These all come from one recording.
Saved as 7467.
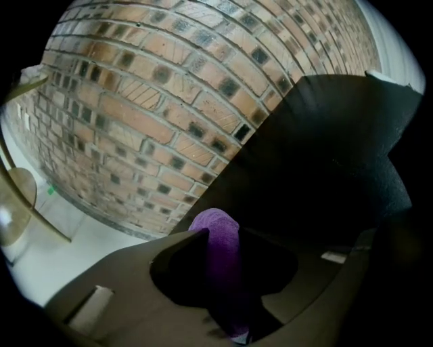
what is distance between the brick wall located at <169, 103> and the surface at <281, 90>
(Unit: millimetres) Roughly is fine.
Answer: 291 mm
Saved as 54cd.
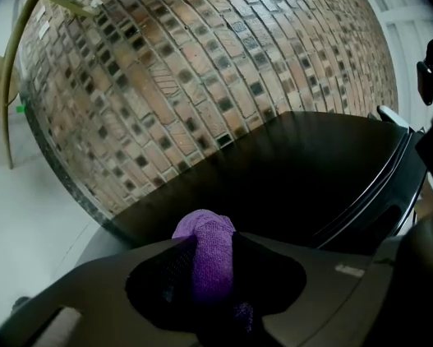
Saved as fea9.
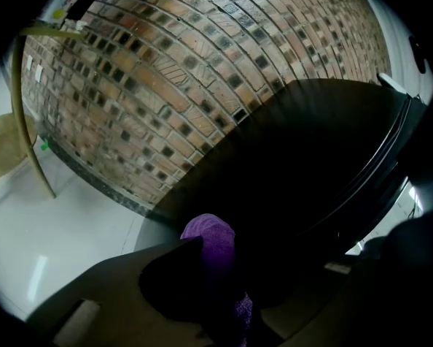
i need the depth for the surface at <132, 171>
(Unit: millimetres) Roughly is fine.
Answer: 460 mm
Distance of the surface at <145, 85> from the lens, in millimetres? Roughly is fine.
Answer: 278 mm
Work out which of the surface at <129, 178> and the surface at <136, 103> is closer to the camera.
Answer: the surface at <136, 103>
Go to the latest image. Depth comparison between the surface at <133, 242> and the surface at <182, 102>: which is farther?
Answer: the surface at <133, 242>
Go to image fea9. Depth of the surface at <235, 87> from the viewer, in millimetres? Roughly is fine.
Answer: 316 mm
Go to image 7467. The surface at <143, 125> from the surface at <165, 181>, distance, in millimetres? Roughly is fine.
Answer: 185 mm
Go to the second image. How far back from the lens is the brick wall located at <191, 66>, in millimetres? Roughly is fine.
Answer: 306 mm
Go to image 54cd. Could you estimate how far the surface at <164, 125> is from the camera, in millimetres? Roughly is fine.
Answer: 376 mm
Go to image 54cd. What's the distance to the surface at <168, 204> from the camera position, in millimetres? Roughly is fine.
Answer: 332 mm
